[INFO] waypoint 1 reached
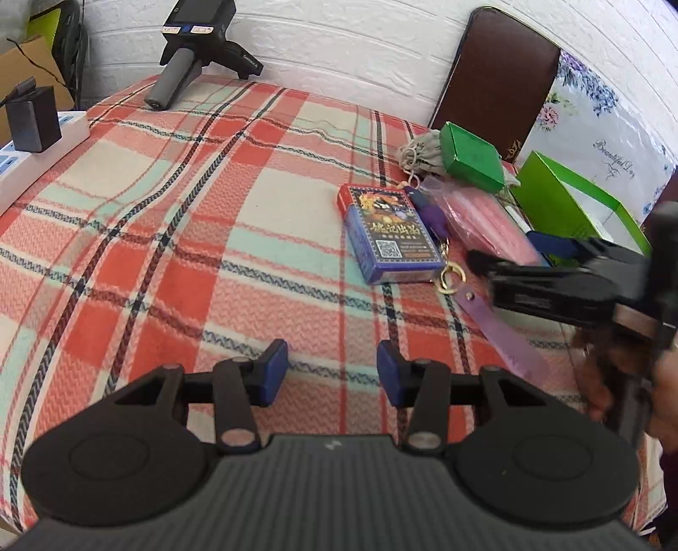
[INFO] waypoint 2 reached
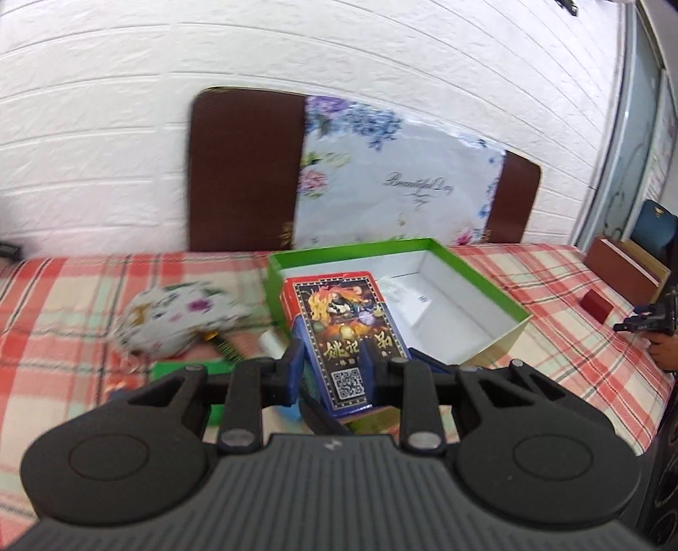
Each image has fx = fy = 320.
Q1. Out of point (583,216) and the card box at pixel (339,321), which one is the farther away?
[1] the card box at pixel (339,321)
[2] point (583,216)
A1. 2

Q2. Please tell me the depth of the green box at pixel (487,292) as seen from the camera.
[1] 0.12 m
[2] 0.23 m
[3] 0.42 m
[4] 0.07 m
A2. 3

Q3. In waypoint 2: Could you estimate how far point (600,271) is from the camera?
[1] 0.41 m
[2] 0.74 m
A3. 2

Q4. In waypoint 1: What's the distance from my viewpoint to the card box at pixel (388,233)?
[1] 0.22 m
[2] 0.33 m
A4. 1

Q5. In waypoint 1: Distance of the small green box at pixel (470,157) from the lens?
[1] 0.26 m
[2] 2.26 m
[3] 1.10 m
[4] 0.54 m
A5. 1

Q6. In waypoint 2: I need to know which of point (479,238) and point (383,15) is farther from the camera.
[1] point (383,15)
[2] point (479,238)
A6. 2

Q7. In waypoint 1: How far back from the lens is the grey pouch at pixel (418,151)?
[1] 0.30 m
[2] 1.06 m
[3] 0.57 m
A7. 1

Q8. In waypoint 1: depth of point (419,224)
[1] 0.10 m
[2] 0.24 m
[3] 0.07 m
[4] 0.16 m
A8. 2

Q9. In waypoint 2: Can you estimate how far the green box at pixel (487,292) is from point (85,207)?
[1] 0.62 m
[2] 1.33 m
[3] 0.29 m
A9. 1

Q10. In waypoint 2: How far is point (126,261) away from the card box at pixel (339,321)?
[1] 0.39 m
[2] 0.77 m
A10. 1

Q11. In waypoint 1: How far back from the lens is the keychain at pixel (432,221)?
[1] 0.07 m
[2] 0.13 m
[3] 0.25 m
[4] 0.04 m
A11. 3

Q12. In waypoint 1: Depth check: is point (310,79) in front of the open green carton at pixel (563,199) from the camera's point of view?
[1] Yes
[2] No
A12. 2

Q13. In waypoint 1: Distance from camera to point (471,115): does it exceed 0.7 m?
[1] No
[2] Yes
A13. 1

